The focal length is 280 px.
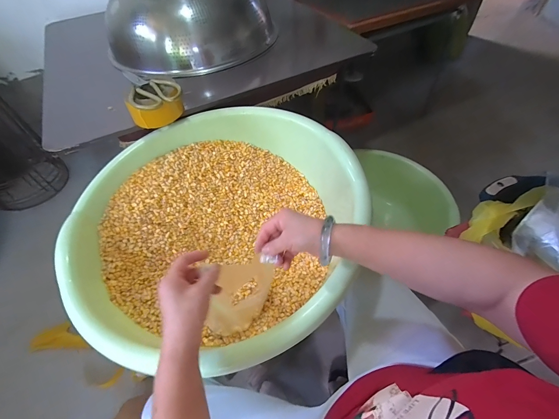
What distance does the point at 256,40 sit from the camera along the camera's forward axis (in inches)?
35.14

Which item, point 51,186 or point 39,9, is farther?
point 51,186

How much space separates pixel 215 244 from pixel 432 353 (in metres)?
0.461

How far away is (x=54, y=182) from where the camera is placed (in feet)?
4.581

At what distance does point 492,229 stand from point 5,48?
1.860 metres

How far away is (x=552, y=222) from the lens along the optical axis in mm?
525

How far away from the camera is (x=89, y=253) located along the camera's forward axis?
529mm

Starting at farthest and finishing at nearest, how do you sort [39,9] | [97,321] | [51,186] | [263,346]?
1. [51,186]
2. [39,9]
3. [97,321]
4. [263,346]

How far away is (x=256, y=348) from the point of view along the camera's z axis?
1.251ft

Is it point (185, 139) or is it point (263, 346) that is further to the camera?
point (185, 139)

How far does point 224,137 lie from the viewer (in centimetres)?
74.0

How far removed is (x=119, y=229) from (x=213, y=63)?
1.998 ft

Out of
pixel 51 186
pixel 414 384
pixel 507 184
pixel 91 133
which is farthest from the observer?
pixel 51 186

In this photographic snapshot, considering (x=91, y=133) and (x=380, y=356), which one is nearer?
(x=380, y=356)

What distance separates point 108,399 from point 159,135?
81.6 cm

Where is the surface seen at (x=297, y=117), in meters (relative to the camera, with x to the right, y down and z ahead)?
(0.043, -0.215, 0.644)

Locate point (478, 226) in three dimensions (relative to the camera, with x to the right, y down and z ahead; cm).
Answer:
(37.1, 3.1, 51.6)

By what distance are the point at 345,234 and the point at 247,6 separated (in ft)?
2.851

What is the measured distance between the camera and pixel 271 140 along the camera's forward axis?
726mm

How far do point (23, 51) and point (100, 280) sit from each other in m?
1.349

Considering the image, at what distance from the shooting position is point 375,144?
5.997 feet

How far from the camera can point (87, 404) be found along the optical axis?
83.5 centimetres

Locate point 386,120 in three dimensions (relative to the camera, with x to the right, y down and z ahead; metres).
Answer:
(0.712, -0.589, 1.830)
